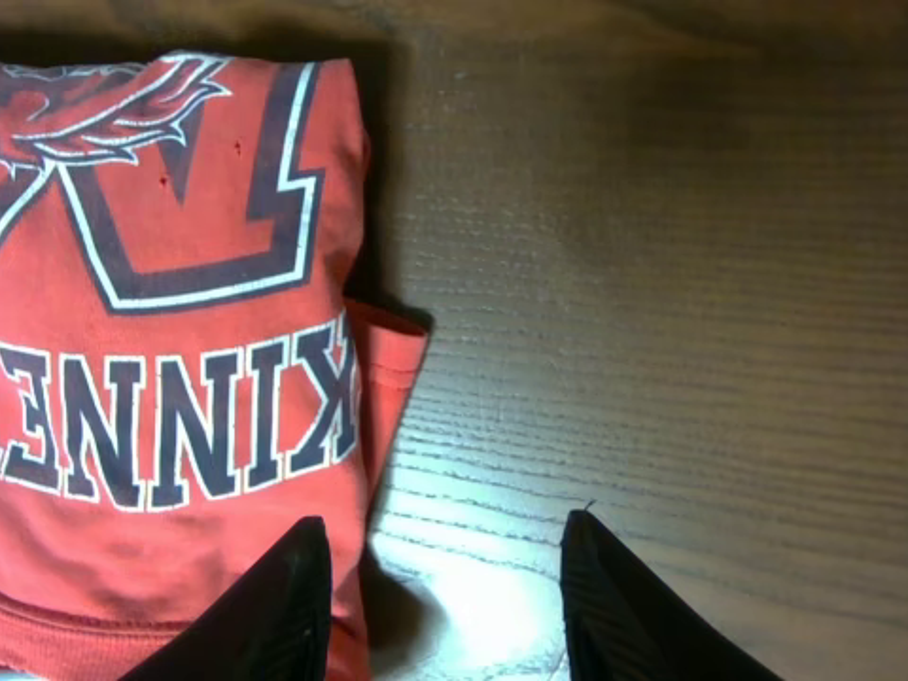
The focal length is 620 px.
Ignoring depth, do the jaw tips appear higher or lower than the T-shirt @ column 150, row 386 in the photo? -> Lower
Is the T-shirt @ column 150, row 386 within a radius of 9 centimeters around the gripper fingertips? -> No
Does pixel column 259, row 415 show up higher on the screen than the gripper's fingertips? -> Yes
